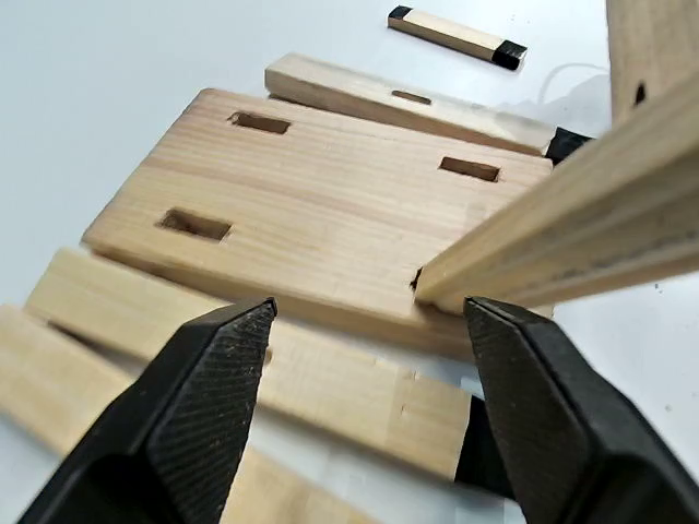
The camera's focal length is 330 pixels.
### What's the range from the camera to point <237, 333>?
Depth: 75 mm.

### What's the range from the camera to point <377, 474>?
Depth: 141 mm.

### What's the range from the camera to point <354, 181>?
Depth: 198 mm.

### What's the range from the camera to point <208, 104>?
Depth: 223 mm.

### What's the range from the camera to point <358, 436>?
Depth: 133 mm.

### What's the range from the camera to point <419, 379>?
Depth: 146 mm.

